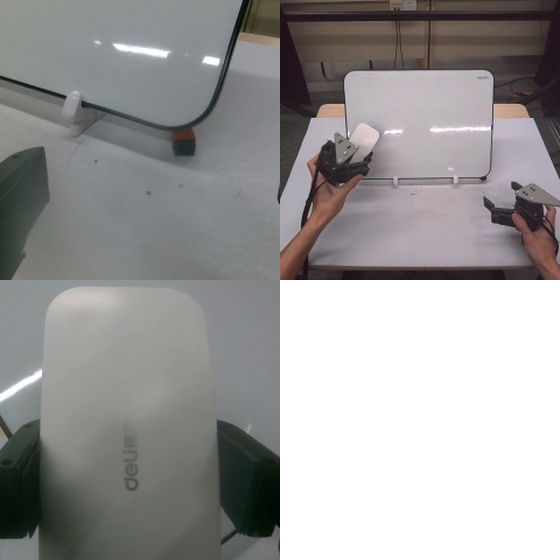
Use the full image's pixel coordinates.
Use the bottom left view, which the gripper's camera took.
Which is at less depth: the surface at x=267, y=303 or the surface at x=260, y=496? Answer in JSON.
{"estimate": "surface at x=260, y=496"}
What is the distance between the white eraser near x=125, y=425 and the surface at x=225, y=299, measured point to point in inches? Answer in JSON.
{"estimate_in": 5.9}
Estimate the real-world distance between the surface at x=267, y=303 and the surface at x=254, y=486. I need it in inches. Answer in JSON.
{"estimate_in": 6.6}
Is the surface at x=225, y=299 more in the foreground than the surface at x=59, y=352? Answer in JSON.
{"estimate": false}
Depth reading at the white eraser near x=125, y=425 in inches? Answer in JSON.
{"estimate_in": 3.4}
